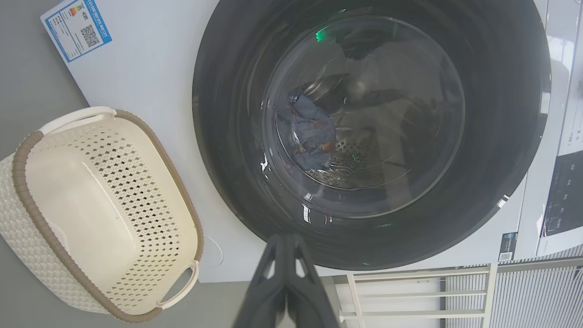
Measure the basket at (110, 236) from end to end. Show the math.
Actual size ≈ 28.2 cm
Edges: (41, 128), (159, 312)
Apparent size = √((159 − 41)² + (312 − 128)²) = 219 px
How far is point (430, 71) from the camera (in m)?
0.35
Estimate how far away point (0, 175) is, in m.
0.28
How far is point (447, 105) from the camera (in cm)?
35.9
